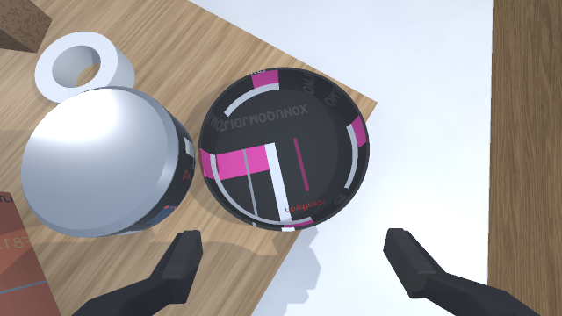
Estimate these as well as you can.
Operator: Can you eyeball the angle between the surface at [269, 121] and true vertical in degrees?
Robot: Roughly 90°
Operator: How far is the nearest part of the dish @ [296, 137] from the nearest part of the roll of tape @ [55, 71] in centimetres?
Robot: Roughly 7.1 centimeters
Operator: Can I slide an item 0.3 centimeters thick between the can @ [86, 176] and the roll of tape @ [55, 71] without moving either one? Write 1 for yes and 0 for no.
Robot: 1
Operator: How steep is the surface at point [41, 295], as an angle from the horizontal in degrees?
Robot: Roughly 90°
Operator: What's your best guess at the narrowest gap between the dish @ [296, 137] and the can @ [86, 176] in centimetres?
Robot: Roughly 0.8 centimeters
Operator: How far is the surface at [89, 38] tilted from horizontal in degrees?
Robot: Roughly 0°
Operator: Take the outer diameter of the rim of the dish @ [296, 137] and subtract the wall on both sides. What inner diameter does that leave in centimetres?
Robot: Roughly 9.5 centimeters
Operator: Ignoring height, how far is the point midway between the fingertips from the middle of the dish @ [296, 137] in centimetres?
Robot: Roughly 5.2 centimeters
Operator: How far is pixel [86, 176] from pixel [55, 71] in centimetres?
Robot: Roughly 9.2 centimeters
